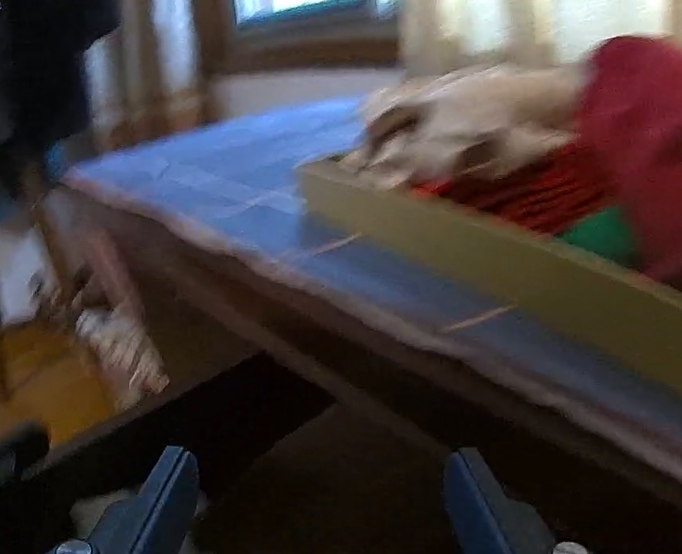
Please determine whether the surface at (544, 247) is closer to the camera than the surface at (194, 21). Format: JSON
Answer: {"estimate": true}
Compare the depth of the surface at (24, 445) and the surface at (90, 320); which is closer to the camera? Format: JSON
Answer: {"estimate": "surface at (24, 445)"}
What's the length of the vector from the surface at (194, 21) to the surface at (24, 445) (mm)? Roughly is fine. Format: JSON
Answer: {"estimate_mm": 1405}
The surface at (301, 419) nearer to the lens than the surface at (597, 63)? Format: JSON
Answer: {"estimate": false}
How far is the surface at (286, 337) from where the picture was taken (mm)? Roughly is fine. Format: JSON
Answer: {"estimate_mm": 205}
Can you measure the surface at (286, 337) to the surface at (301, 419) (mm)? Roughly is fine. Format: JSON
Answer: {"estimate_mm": 137}
